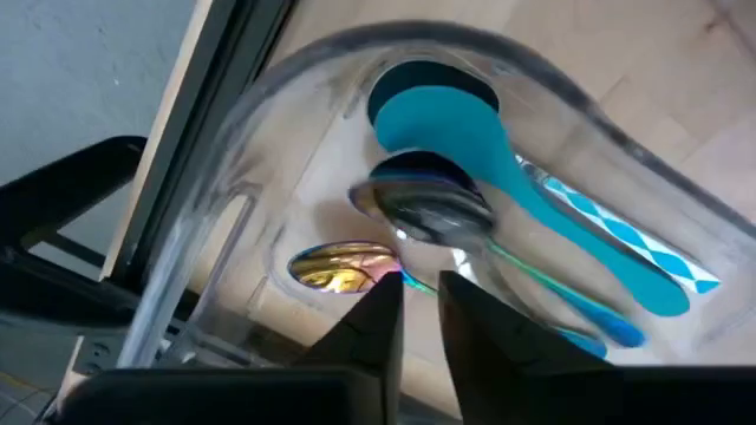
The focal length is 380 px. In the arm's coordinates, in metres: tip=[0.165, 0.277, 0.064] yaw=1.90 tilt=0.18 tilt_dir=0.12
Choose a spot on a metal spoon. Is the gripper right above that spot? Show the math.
Metal spoon: pixel (431, 213)
Going straight down, the gripper lands at: (412, 213)
Gap right in the picture ~ 0.008 m
Gap up in the picture ~ 0.001 m
Picture right, in the arm's axes = (cos(yaw), sin(yaw)) = (cos(1.90), sin(1.90)) = (-0.323, 0.946)
Picture up, in the arm's axes = (-sin(yaw), cos(yaw)) = (-0.946, -0.323)
Move = gap right * picture right + gap up * picture up = 0.008 * (-0.323, 0.946) + 0.001 * (-0.946, -0.323) = (-0.004, 0.007) m
New position = tip + move = (0.165, 0.277) + (-0.004, 0.007) = (0.161, 0.284) m
Length of the move = sqrt((-0.004)**2 + 0.007**2) = 0.008 m
Lined up (within 0.02 m)? 0.008 < 0.02, so yes
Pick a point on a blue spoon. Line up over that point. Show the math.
Blue spoon: pixel (474, 130)
Going straight down, the gripper lands at: (412, 213)
Gap right in the picture ~ 0.022 m
Gap up in the picture ~ 0.030 m
Picture right, in the arm's axes = (cos(yaw), sin(yaw)) = (cos(1.90), sin(1.90)) = (-0.323, 0.946)
Picture up, in the arm's axes = (-sin(yaw), cos(yaw)) = (-0.946, -0.323)
Move = gap right * picture right + gap up * picture up = 0.022 * (-0.323, 0.946) + 0.030 * (-0.946, -0.323) = (-0.035, 0.011) m
New position = tip + move = (0.165, 0.277) + (-0.035, 0.011) = (0.130, 0.288) m
Length of the move = sqrt((-0.035)**2 + 0.011**2) = 0.037 m
Lined up before the move (within 0.02 m)? 0.037 >= 0.02, so no
